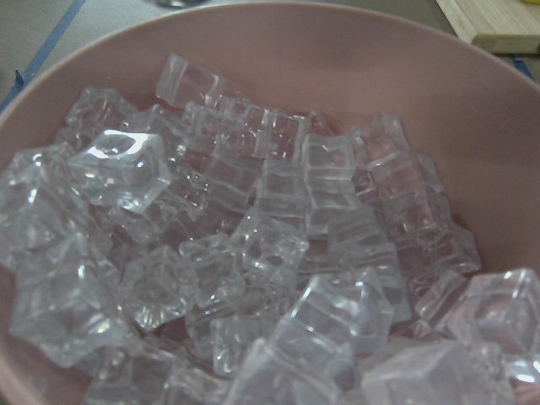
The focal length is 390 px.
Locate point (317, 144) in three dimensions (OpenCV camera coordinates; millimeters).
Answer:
(22, -29, 186)

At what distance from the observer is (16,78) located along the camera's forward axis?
0.299m

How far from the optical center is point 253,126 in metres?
0.199

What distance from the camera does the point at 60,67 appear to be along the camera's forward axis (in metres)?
0.149

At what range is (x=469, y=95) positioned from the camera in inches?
7.63

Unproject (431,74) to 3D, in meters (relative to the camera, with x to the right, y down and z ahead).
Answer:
(0.083, -0.067, 0.201)

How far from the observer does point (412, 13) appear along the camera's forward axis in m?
0.378

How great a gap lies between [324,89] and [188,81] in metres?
0.073

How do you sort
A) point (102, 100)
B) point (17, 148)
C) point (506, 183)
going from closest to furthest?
point (17, 148), point (102, 100), point (506, 183)

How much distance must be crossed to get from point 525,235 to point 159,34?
0.191 meters

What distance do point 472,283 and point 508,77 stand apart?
106mm

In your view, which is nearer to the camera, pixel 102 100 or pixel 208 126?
pixel 102 100

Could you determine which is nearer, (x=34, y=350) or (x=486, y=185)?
(x=34, y=350)

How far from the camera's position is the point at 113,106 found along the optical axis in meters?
0.165

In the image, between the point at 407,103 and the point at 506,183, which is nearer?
the point at 506,183

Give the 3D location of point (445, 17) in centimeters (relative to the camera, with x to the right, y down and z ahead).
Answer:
(16.8, -18.0, 37.5)

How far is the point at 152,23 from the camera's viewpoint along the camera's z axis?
0.581 feet

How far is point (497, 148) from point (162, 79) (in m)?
0.165

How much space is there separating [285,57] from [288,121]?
0.119ft

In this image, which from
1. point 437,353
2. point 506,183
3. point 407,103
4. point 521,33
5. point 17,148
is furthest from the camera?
point 521,33

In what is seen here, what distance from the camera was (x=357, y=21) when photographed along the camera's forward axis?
202 millimetres

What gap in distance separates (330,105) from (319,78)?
1.6cm

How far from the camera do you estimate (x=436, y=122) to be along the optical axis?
204mm
